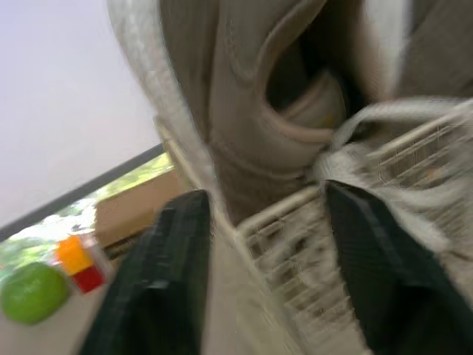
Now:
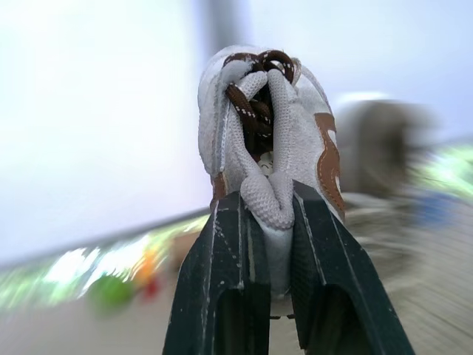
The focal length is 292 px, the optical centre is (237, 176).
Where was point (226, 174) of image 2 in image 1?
moved
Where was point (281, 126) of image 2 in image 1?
moved
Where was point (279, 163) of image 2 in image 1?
moved
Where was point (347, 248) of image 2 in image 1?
on the gripper
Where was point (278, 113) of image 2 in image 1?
moved
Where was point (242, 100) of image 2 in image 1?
moved
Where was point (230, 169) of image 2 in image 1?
moved
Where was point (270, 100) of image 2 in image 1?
moved
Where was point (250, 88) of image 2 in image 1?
moved
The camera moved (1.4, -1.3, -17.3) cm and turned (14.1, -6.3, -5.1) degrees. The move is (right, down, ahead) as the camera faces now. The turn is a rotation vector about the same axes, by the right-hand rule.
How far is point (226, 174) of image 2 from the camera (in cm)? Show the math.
Match in image 1: it moved, so can't triangulate
Depth: about 9.9 cm
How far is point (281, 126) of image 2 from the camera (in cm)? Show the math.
Match in image 1: it moved, so can't triangulate
Depth: about 10.0 cm
